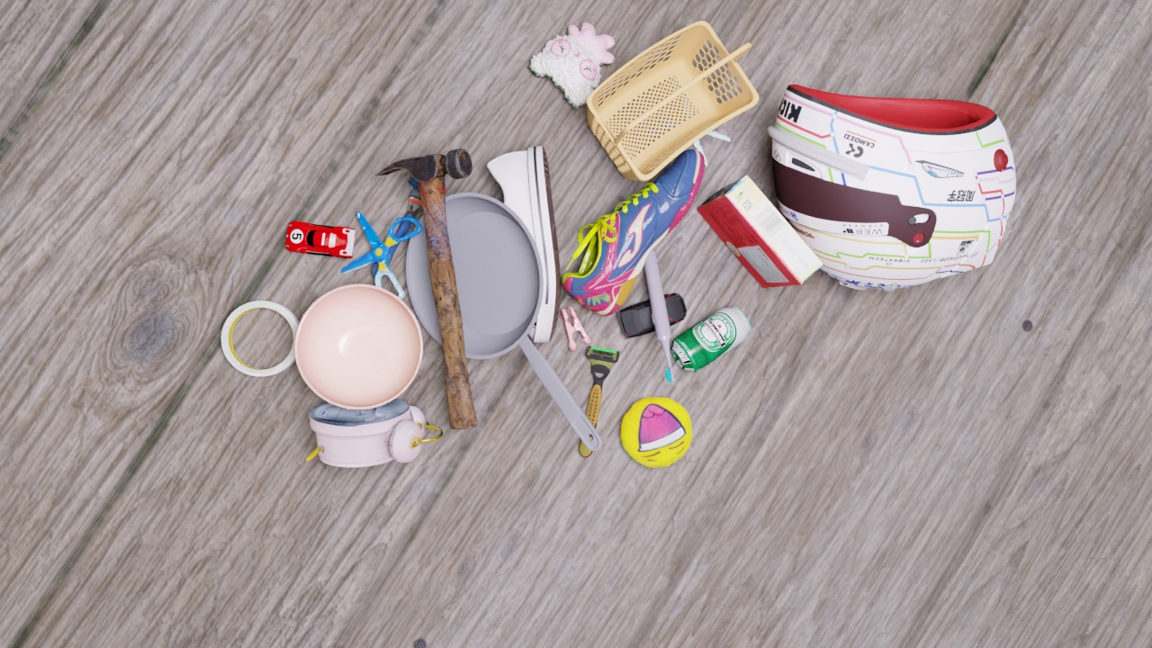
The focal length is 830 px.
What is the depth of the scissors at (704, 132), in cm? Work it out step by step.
Edges: (722, 66), (641, 171)
Real span across the line of sight ≈ 17.7 cm
Span in pixels = sqrt((722 - 641)^2 + (171 - 66)^2) = 133 px
Depth = focal length * real span / span in pixels = 830 * 17.7 / 133 = 110.5 cm
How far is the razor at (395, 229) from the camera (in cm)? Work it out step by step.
Edges: (415, 180), (375, 275)
Real span across the line of sight ≈ 13.1 cm
Span in pixels = sqrt((415 - 375)^2 + (275 - 180)^2) = 103 px
Depth = focal length * real span / span in pixels = 830 * 13.1 / 103 = 105.6 cm
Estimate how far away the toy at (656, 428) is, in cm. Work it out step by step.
Edges: (620, 432), (692, 432)
Real span across the line of sight ≈ 9.4 cm
Span in pixels = 692 - 620 = 72 px
Depth = focal length * real span / span in pixels = 830 * 9.4 / 72 = 108.4 cm
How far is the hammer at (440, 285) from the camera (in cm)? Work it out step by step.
Edges: (397, 161), (473, 427)
Real span across the line of sight ≈ 33.1 cm
Span in pixels = sqrt((473 - 397)^2 + (427 - 161)^2) = 277 px
Depth = focal length * real span / span in pixels = 830 * 33.1 / 277 = 99.2 cm
